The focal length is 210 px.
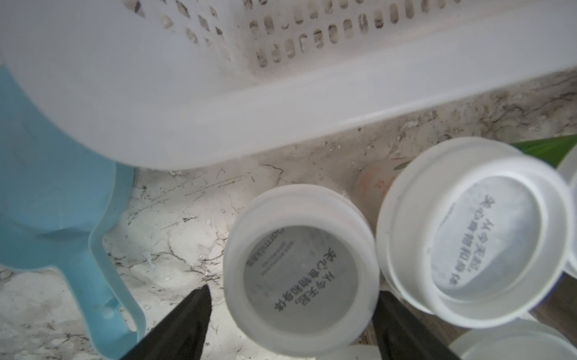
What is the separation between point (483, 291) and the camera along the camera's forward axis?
8.0 cm

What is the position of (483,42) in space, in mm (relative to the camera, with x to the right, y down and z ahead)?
(40, -26, 43)

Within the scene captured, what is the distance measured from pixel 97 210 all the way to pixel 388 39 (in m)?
0.23

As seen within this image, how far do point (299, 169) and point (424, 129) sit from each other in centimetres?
9.0

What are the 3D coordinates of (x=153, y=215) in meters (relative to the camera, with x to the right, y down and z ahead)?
(-0.105, 0.026, 0.163)

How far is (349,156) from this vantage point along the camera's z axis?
150mm

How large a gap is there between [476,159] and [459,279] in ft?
0.15

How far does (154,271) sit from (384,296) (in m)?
0.18

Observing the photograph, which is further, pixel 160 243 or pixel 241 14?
pixel 160 243

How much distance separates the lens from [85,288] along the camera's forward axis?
0.14 metres

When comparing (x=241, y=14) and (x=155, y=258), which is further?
(x=155, y=258)

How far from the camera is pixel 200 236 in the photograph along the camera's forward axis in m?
0.17

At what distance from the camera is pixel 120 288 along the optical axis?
0.14 meters

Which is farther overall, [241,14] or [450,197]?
[241,14]

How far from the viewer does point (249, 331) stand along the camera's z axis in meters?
0.09

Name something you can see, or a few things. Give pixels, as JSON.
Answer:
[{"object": "yogurt lid", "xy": [300, 282]}]

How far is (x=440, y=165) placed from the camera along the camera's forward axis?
0.07 metres

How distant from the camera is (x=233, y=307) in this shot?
0.09 meters
